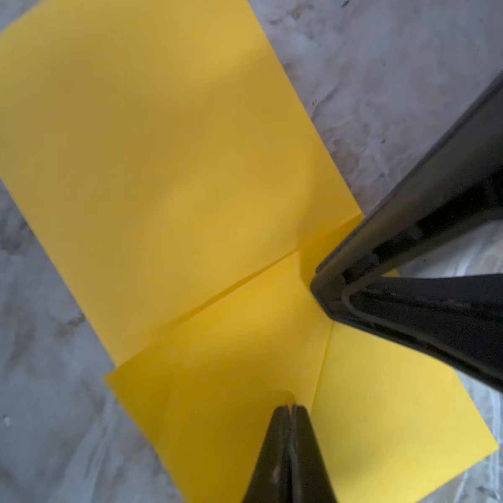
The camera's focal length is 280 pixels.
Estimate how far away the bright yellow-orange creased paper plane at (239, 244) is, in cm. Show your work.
Physical size ≈ 9.9 cm
Endpoints: (94, 327), (345, 185)
Apparent size = sqrt((345 - 94)^2 + (327 - 185)^2) = 288 px
Distance from the camera = focal length * physical size / apparent size = 280 * 9.9 / 288 = 9.6 cm
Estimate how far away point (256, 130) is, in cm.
9.8
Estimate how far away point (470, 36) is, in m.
0.098
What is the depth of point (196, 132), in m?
0.097
